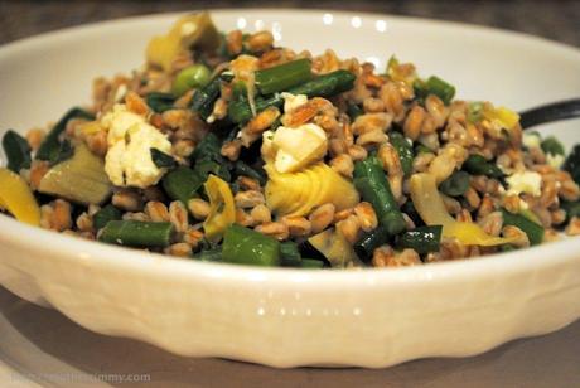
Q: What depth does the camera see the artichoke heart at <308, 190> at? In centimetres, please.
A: About 35 cm.
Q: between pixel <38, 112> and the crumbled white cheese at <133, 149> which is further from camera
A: Pixel <38, 112>.
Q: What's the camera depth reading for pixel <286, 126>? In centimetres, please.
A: 35 cm or so.
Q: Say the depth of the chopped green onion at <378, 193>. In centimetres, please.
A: Looks like 35 cm.
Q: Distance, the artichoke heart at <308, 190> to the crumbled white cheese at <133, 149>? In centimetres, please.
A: ~6 cm
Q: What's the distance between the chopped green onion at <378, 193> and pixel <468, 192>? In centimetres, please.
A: About 4 cm apart.
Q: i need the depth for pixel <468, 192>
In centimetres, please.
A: I'd estimate 38 cm.
